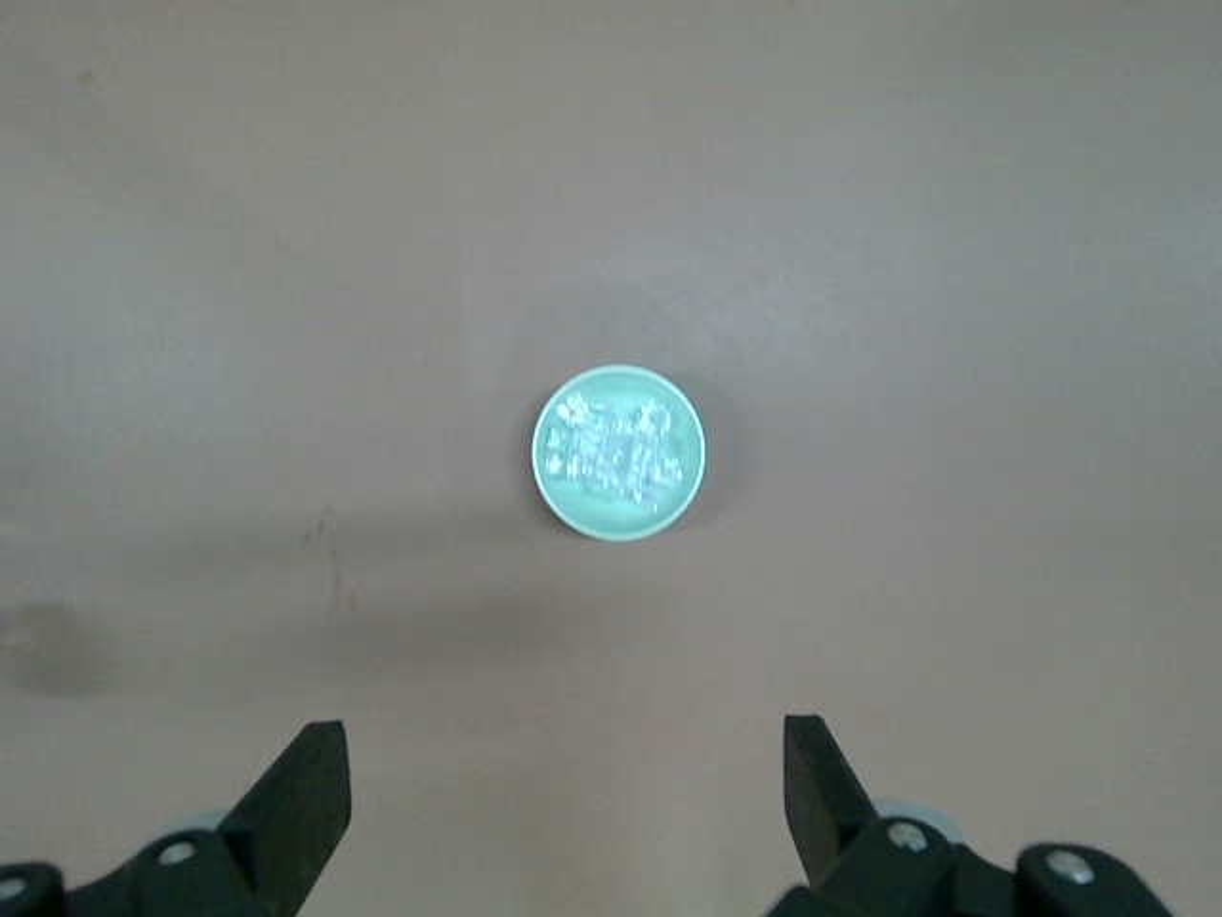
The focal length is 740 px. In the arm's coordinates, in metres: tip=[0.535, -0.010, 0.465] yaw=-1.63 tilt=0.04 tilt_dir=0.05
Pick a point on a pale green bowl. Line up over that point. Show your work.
Pale green bowl: at (604, 514)
Spot straight below the gripper: (599, 492)
Error right in the image ≈ 0.003 m
Error up in the image ≈ -0.018 m
Image right, in the arm's axes = (cos(yaw), sin(yaw)) = (cos(-1.63), sin(-1.63)) = (-0.059, -0.998)
Image up, in the arm's axes = (-sin(yaw), cos(yaw)) = (0.998, -0.059)
Move = error right · image right + error up · image up = 0.003 · (-0.059, -0.998) + (-0.018) · (0.998, -0.059) = (-0.018, -0.002) m
New position = tip + move = (0.535, -0.010) + (-0.018, -0.002) = (0.517, -0.012) m
Length of the move = √((-0.018)² + (-0.002)²) = 0.018 m
Lined up before moving (within 0.02 m)? 0.018 < 0.02, so yes
